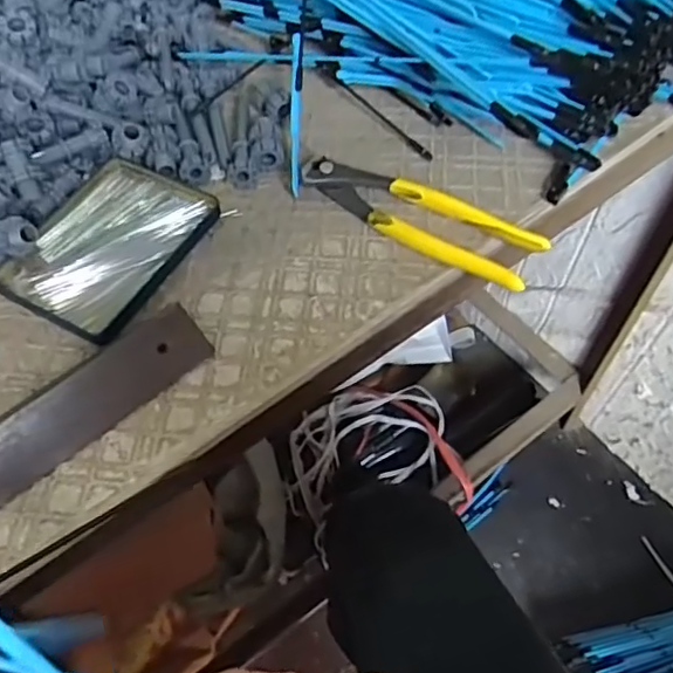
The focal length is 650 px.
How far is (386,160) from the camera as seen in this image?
1.527 feet

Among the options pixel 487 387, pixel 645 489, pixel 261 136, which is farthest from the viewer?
pixel 487 387

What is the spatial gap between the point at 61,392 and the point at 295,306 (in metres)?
0.143

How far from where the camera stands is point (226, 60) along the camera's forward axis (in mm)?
532

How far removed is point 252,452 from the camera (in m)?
1.057

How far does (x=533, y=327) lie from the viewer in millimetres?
1186

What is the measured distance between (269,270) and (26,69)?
0.722ft

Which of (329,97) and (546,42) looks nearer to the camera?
(546,42)

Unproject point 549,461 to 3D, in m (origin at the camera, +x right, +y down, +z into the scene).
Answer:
(0.375, 0.220, 1.160)

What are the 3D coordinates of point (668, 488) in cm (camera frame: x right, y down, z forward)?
(55.5, 25.4, 110.5)

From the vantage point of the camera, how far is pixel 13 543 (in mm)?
324

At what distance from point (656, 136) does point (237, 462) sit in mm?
774

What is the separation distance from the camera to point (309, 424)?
116.3 cm

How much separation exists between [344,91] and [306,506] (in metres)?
0.707

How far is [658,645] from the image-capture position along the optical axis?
35.46 inches

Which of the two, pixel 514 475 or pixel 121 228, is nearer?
pixel 121 228

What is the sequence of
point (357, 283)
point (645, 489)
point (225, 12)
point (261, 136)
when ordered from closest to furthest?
point (357, 283)
point (261, 136)
point (225, 12)
point (645, 489)

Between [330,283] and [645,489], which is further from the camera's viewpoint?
[645,489]

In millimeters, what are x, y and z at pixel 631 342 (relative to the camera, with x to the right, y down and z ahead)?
(446, 9, 1000)

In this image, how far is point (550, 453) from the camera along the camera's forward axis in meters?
1.163

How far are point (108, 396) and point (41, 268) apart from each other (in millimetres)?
117

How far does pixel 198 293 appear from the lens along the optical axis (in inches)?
16.12

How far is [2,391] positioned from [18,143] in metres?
0.164
